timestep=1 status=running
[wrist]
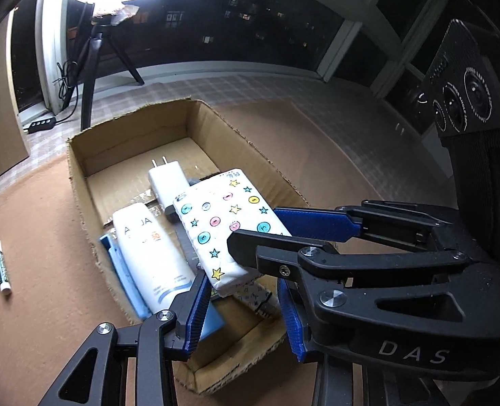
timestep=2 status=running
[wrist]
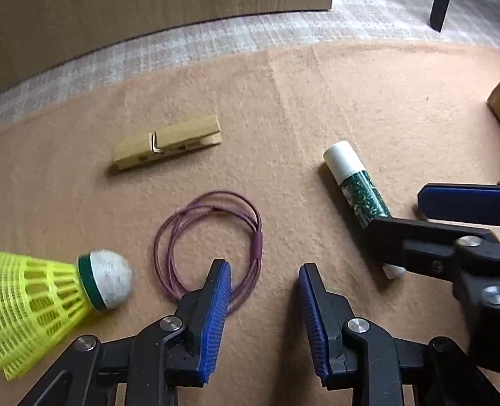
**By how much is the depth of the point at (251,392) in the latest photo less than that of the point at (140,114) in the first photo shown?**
9.3 centimeters

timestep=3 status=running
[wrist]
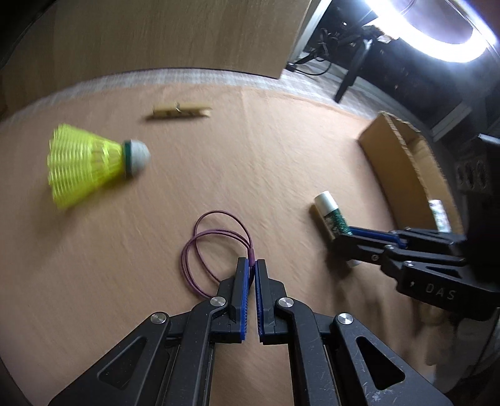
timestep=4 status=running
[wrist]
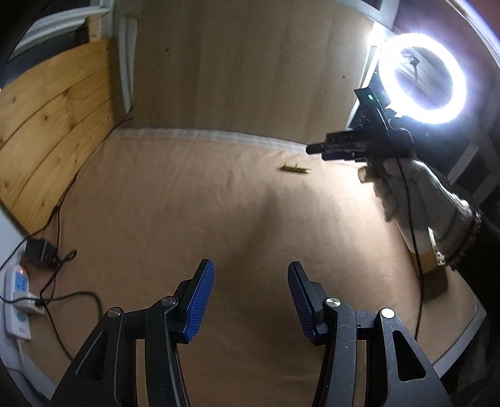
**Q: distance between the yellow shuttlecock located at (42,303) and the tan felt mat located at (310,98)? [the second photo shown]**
17.4 centimeters

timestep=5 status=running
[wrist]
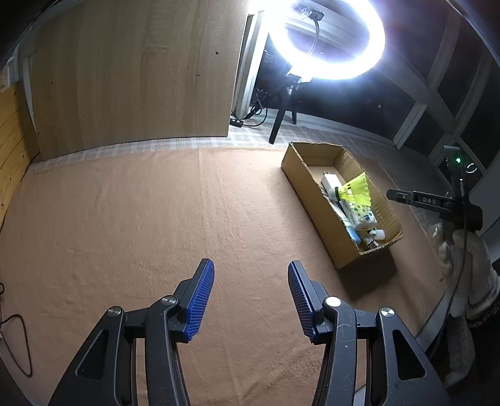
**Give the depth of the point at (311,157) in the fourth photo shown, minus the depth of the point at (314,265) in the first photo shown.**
36.5 centimeters

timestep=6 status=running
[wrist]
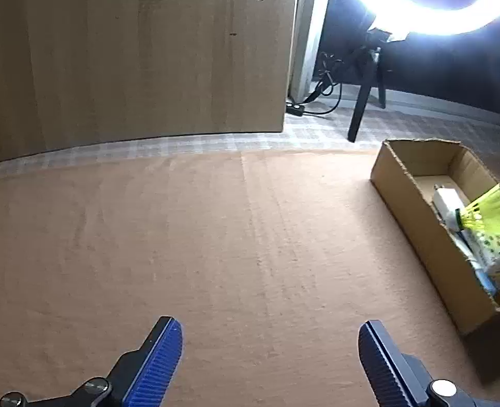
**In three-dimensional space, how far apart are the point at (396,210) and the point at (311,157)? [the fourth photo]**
25.4 centimeters

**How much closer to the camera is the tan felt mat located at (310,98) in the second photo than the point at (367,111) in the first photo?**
54.6 centimeters

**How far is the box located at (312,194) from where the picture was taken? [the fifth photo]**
31.7 centimeters

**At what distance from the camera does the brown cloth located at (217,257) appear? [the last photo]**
31.6 centimeters

